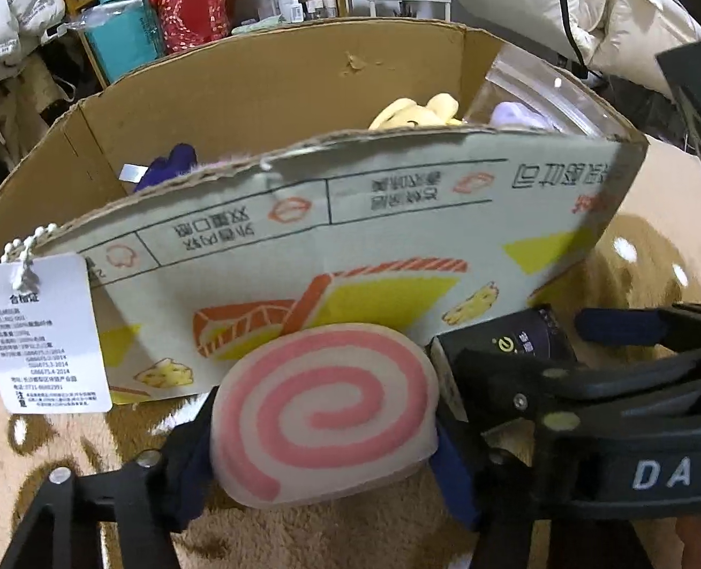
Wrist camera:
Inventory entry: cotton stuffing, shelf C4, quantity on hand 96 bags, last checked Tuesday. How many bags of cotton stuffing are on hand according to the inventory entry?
96 bags
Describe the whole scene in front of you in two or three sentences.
An open cardboard box with printed sides sits on a soft brown fabric, with a few colourful items visible inside it. My black gripper is in front of the box, around a rounded object, and a white paper tag hangs at the left. Behind the box is a cluttered room with bags and other belongings.
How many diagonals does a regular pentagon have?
A regular pentagon has five diagonals.
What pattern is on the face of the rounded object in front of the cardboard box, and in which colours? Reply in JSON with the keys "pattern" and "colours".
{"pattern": "spiral", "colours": ["pink", "white"]}
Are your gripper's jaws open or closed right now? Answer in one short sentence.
The jaws are open, with an object between them.
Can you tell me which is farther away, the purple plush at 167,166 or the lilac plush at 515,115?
The purple plush.
